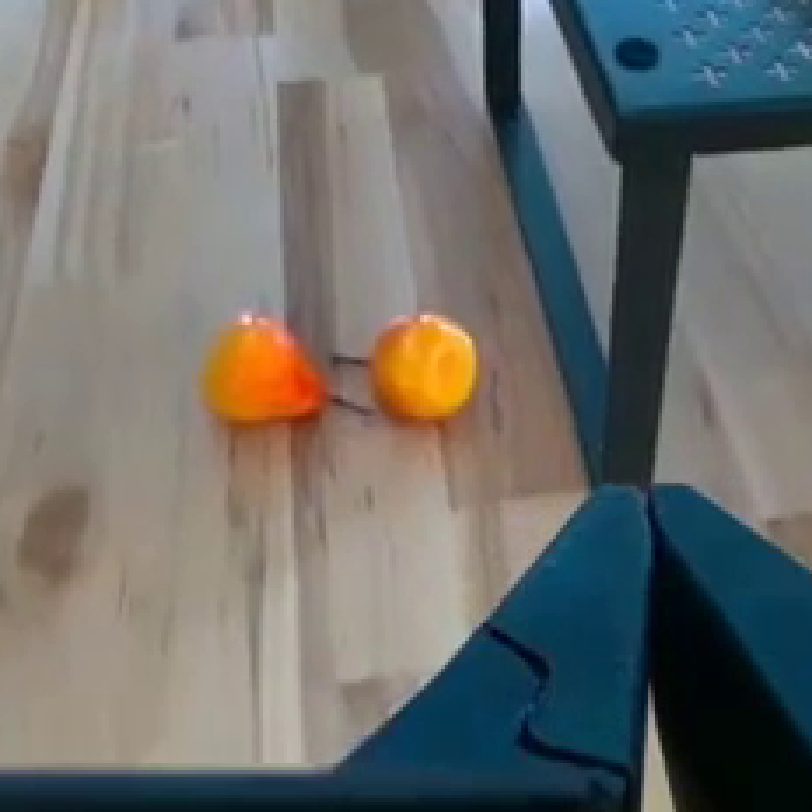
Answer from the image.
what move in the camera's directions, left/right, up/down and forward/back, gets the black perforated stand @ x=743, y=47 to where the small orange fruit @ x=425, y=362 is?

3.1 inches to the left, 2.9 inches down and 3.2 inches forward

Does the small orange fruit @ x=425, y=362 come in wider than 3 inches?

no

